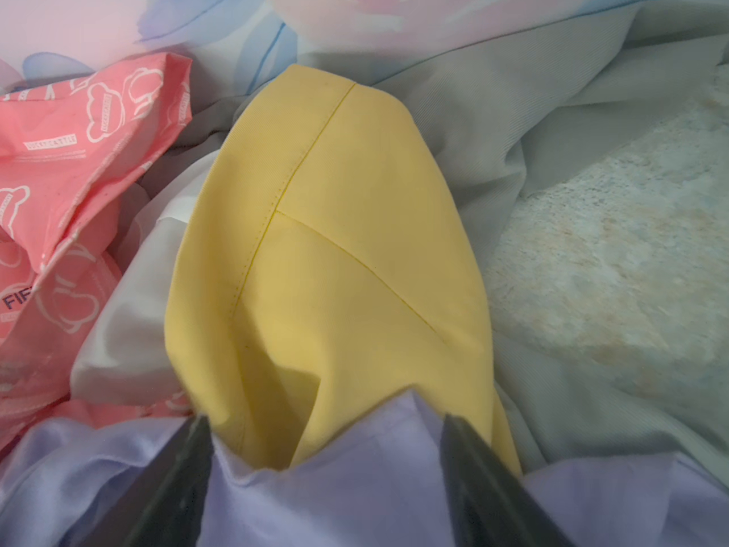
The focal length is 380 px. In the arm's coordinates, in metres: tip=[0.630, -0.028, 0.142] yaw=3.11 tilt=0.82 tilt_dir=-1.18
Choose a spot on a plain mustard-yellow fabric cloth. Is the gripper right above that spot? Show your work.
Plain mustard-yellow fabric cloth: pixel (329, 298)
Going straight down, the gripper lands at: (374, 403)
Offset right in the image ≈ -0.014 m
Offset up in the image ≈ 0.035 m
Image right, in the arm's axes = (cos(yaw), sin(yaw)) = (cos(3.11), sin(3.11)) = (-1.000, 0.032)
Image up, in the arm's axes = (-sin(yaw), cos(yaw)) = (-0.032, -1.000)
Move = offset right × image right + offset up × image up = -0.014 × (-1.000, 0.032) + 0.035 × (-0.032, -1.000) = (0.013, -0.035) m
Goal = tip + move = (0.630, -0.028) + (0.013, -0.035) = (0.643, -0.063) m
Distance to move = √(0.013² + (-0.035)²) = 0.037 m
Lined up (within 0.02 m)? 0.037 ≥ 0.02, so no
